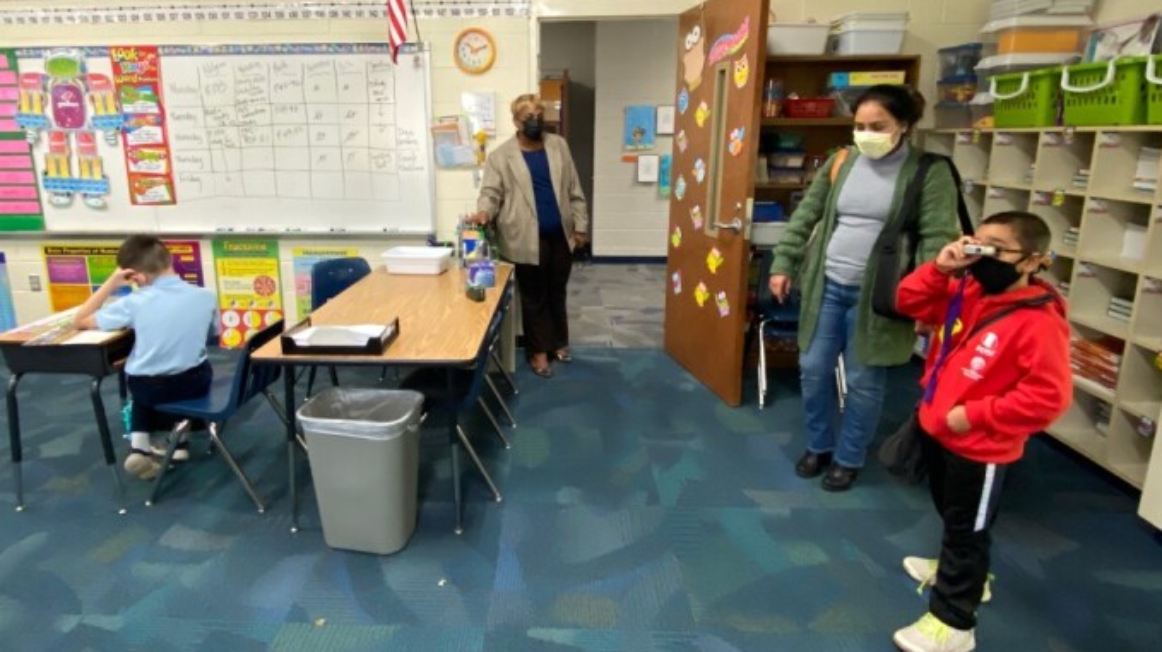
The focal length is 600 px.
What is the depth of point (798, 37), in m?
3.311
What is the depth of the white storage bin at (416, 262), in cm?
324.8
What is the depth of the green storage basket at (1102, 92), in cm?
248.0
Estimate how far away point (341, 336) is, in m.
2.057
